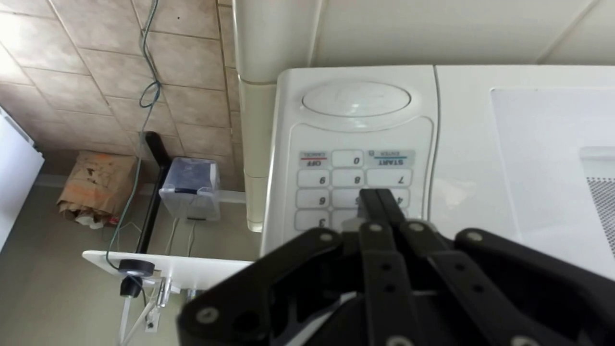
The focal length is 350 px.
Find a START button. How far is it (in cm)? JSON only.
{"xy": [390, 162], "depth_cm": 19.0}
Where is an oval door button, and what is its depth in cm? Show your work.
Location: (356, 99)
Endpoints: (302, 98), (410, 98)
Apparent span = 410 - 302 = 108 px
Physical span ≈ 6.4 cm
Depth = focal length · physical span / apparent span = 350 · 6.4 / 108 = 20.7 cm
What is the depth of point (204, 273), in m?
1.769
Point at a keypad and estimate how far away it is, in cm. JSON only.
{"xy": [313, 198], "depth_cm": 18.5}
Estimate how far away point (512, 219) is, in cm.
17.2
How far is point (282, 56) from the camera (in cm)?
24.1
